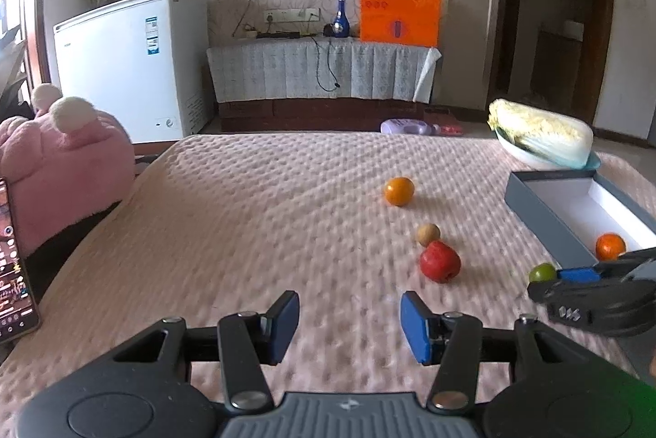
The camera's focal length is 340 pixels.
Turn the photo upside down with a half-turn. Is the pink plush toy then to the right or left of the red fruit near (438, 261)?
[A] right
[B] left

[A] right

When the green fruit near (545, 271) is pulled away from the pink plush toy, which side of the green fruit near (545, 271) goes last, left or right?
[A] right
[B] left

[B] left

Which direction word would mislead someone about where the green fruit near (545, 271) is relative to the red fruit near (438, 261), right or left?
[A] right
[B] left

[B] left

